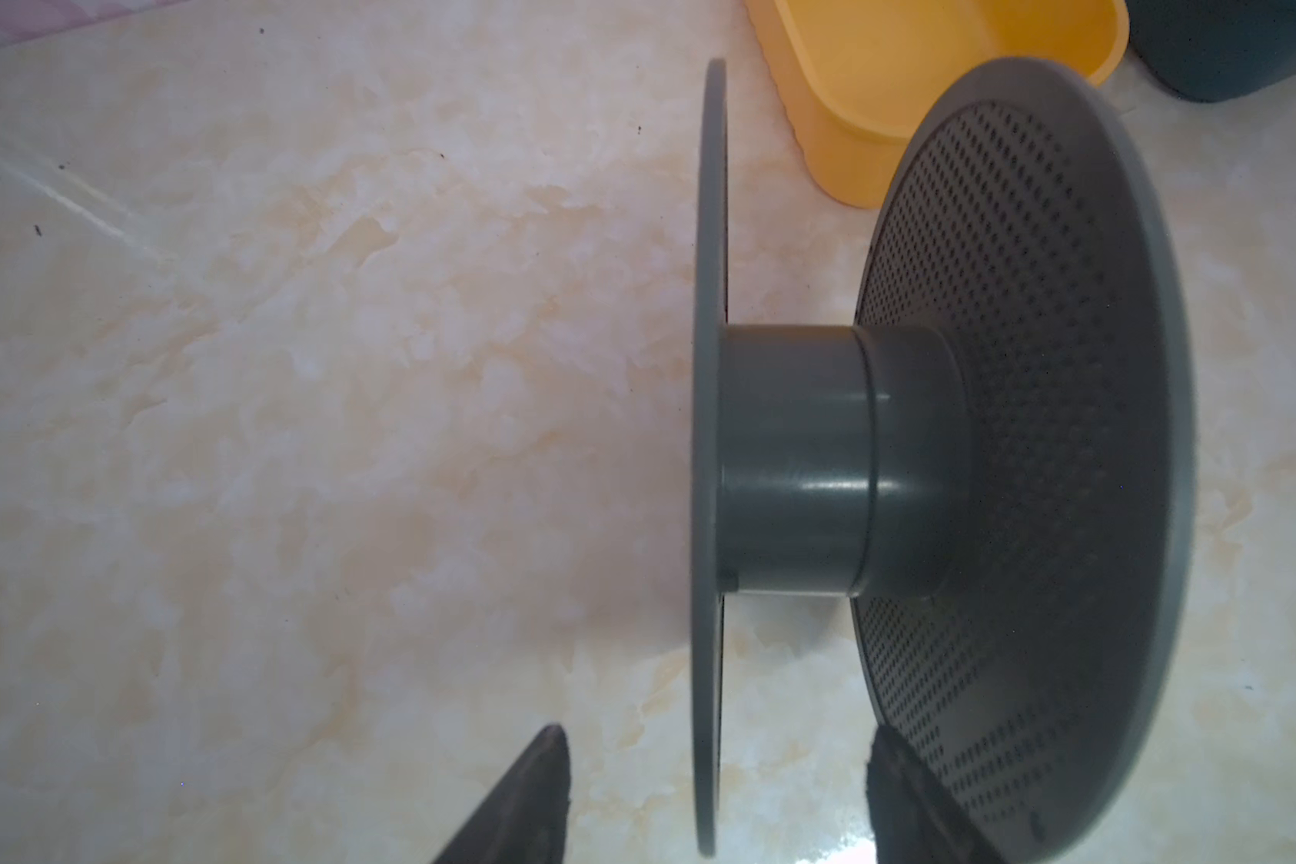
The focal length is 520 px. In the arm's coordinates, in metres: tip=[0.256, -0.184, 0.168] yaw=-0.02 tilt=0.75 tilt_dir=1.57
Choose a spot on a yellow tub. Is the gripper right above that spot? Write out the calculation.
Yellow tub: pixel (865, 59)
Spot straight below the gripper: (710, 759)
Offset right in the picture ≈ 0.098 m
Offset up in the picture ≈ 0.343 m
Picture right, in the arm's axes = (cos(yaw), sin(yaw)) = (cos(-0.02), sin(-0.02)) = (1.000, -0.020)
Picture up, in the arm's axes = (-sin(yaw), cos(yaw)) = (0.020, 1.000)
Move = offset right × picture right + offset up × picture up = 0.098 × (1.000, -0.020) + 0.343 × (0.020, 1.000) = (0.105, 0.341) m
Goal = tip + move = (0.256, -0.184) + (0.105, 0.341) = (0.361, 0.157) m
Distance to move = √(0.105² + 0.341²) = 0.357 m
Lined up (within 0.02 m)? 0.357 ≥ 0.02, so no
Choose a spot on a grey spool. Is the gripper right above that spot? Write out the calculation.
Grey spool: pixel (946, 459)
Spot straight below the gripper: (710, 759)
Offset right in the picture ≈ 0.054 m
Offset up in the picture ≈ 0.056 m
Picture right, in the arm's axes = (cos(yaw), sin(yaw)) = (cos(-0.02), sin(-0.02)) = (1.000, -0.020)
Picture up, in the arm's axes = (-sin(yaw), cos(yaw)) = (0.020, 1.000)
Move = offset right × picture right + offset up × picture up = 0.054 × (1.000, -0.020) + 0.056 × (0.020, 1.000) = (0.055, 0.055) m
Goal = tip + move = (0.256, -0.184) + (0.055, 0.055) = (0.311, -0.129) m
Distance to move = √(0.055² + 0.055²) = 0.078 m
Lined up (within 0.02 m)? 0.078 ≥ 0.02, so no
